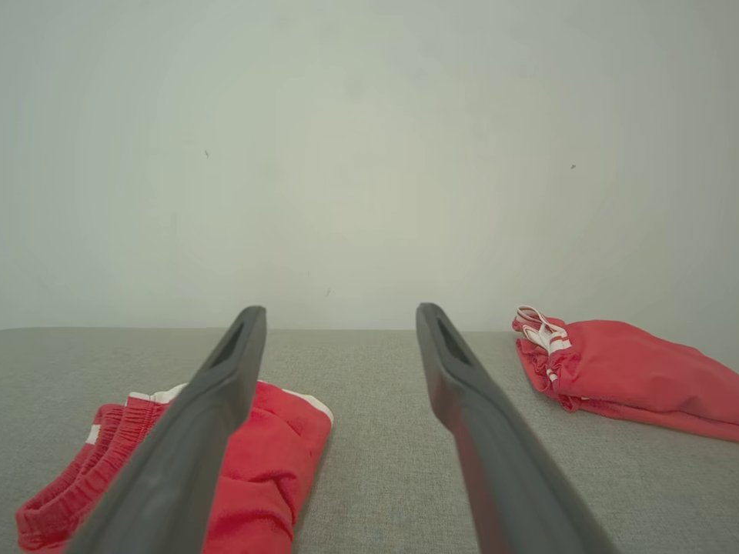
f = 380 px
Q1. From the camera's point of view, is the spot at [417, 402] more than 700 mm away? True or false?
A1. false

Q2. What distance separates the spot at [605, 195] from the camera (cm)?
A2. approx. 60.1 cm

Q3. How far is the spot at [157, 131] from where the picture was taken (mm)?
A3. approx. 640 mm

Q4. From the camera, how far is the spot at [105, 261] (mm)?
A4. approx. 709 mm

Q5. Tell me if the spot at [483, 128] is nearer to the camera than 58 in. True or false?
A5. true

